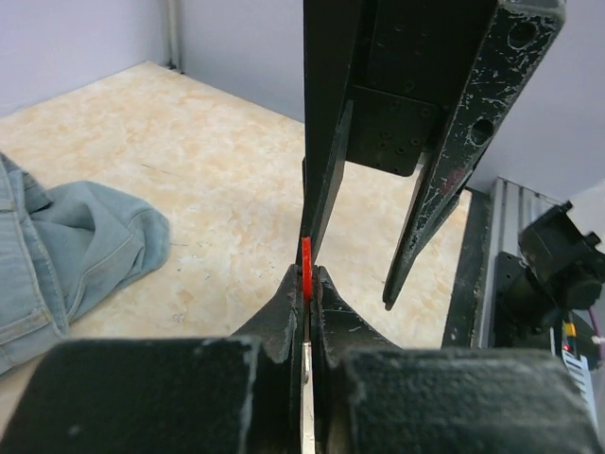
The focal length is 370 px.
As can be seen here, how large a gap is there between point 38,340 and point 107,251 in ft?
0.315

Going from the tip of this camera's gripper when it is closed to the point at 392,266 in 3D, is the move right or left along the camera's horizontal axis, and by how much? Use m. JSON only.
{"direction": "right", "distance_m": 0.035}

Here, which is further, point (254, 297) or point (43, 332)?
point (254, 297)

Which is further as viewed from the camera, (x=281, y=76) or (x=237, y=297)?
(x=281, y=76)

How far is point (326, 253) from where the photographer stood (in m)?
0.487

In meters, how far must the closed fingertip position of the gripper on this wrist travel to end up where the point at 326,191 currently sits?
0.035

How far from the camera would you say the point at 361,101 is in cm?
16.8

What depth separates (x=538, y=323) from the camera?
1.413 ft

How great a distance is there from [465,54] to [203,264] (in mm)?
369

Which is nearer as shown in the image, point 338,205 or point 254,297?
point 254,297

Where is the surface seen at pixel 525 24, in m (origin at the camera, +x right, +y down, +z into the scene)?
(0.067, -0.063, 0.113)

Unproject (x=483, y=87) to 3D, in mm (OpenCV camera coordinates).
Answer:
(61, -48, 127)

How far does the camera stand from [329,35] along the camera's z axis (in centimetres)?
13.0

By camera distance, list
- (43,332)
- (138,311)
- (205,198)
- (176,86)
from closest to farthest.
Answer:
(43,332) → (138,311) → (205,198) → (176,86)

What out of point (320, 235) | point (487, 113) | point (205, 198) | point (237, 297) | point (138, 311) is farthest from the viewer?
point (205, 198)

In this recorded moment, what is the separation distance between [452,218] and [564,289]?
0.235m

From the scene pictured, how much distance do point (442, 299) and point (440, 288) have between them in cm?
1.8

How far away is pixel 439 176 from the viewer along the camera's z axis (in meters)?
0.141

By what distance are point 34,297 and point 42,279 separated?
2.39 inches

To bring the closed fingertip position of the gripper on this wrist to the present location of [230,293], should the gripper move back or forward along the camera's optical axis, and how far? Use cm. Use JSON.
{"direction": "forward", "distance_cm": 26.7}

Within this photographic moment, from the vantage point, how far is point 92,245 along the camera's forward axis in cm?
35.2

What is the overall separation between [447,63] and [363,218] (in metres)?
0.411

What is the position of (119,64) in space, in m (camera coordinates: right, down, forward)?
(-0.369, -0.320, 0.719)

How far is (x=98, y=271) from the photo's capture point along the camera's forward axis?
1.165 ft

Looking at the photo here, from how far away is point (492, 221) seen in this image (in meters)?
0.604

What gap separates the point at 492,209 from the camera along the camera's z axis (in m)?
0.629

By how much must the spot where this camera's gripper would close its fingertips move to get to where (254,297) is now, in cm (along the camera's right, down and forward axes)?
(-6.1, 6.0, 27.0)
